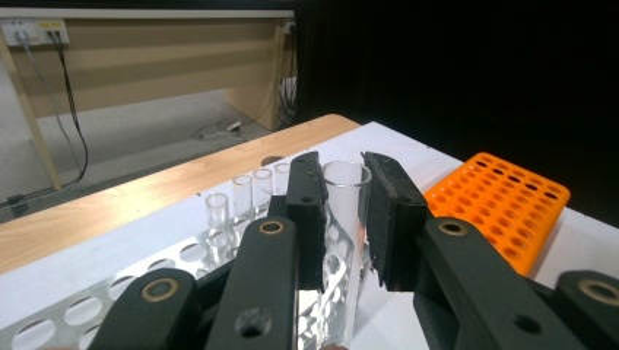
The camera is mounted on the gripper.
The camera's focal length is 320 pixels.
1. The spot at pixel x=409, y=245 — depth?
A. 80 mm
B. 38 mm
A. 80 mm
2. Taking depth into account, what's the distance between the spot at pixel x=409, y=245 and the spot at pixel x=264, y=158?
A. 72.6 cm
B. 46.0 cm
B. 46.0 cm
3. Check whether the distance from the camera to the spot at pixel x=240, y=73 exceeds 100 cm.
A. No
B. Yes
B. Yes
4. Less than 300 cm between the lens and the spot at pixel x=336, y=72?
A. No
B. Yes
B. Yes
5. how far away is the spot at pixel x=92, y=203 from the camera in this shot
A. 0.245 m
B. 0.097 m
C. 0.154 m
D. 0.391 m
D. 0.391 m
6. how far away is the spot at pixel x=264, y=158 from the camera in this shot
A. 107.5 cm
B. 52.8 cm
B. 52.8 cm
